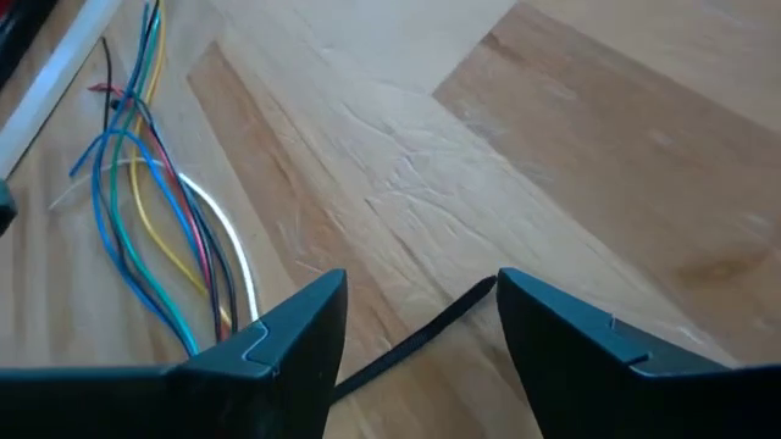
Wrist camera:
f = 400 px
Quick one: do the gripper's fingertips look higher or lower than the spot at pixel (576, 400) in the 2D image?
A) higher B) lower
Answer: A
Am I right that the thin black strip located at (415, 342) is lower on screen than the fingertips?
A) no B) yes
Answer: B
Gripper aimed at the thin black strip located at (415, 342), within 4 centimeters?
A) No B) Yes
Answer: B
